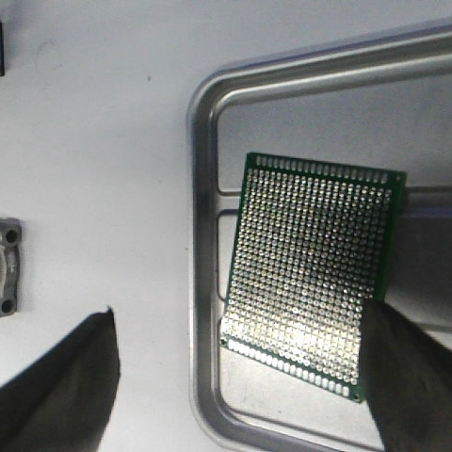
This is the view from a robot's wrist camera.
1. In the eye-in-hand camera, how far vertically is the circuit board seen at (316, 226) from the gripper's approach line?
0.8 centimetres up
2. how far to the tray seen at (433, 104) from gripper tips in each direction
6.1 centimetres right, then 5.2 centimetres up, then 5.2 centimetres forward
3. Distance the end effector must still advance to come level with the circuit board seen at (316, 226)?
5.8 centimetres
4. In the left-right direction, how far is the circuit board seen at (316, 226) from the fingers?
2.8 centimetres right
